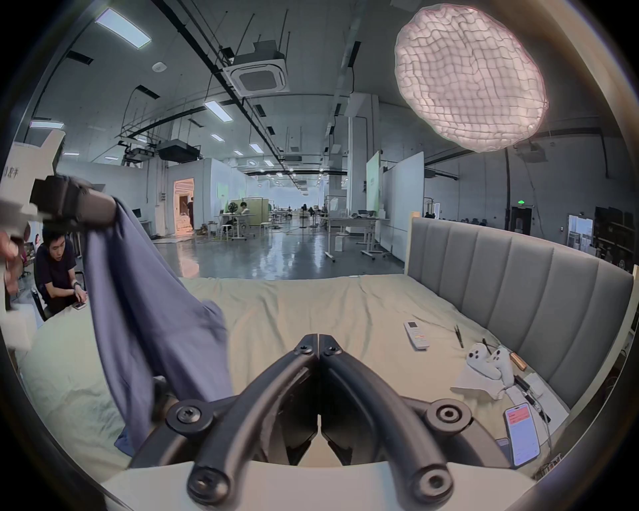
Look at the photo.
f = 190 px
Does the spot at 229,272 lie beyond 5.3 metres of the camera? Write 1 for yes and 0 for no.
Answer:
0
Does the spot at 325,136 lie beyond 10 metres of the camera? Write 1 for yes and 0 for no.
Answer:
0
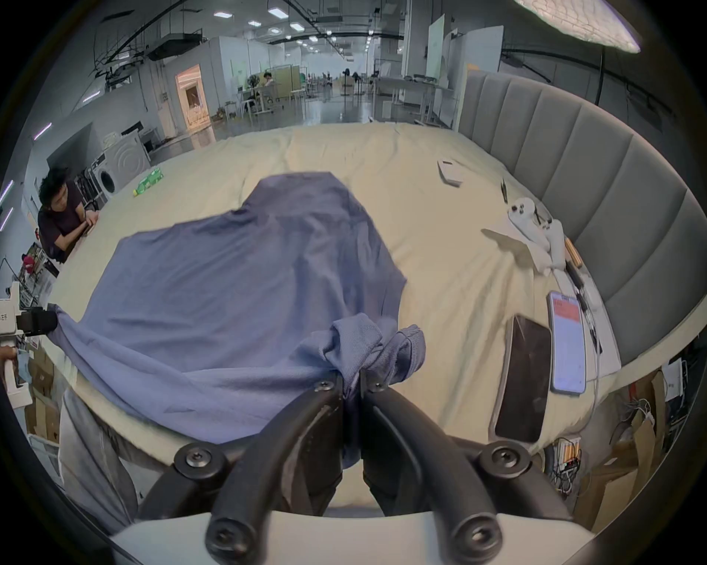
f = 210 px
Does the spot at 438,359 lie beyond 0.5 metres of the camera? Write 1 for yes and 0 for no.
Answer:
0
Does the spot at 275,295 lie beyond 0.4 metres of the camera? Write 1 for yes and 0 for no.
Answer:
0
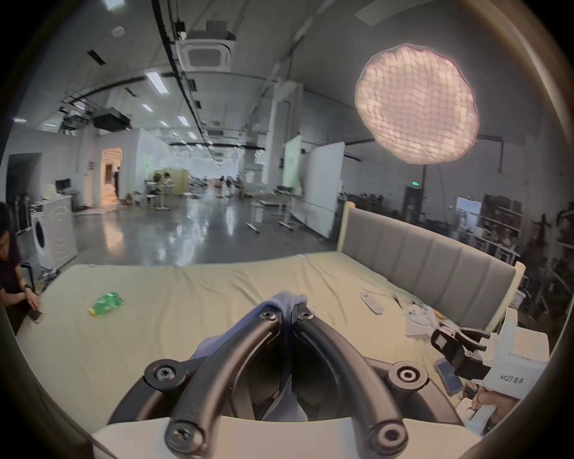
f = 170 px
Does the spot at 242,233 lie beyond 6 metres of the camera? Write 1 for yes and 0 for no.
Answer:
0
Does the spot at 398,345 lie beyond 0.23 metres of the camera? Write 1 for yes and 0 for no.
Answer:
1
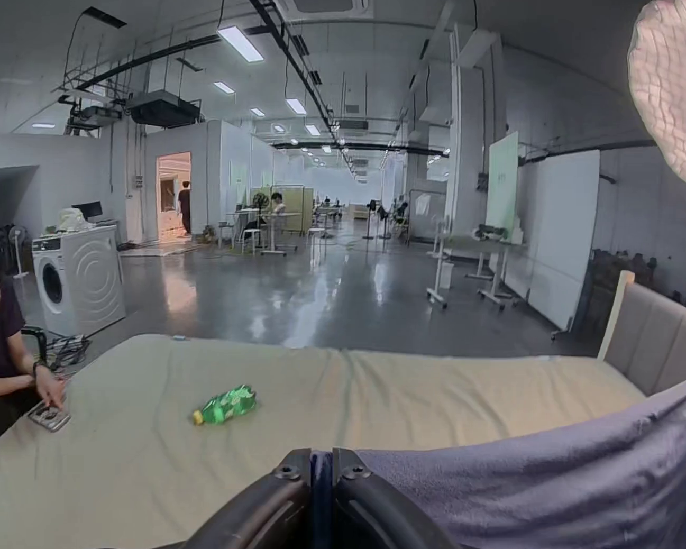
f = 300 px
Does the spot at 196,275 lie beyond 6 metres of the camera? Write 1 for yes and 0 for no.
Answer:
0
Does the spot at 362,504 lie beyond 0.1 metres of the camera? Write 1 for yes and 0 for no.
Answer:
0
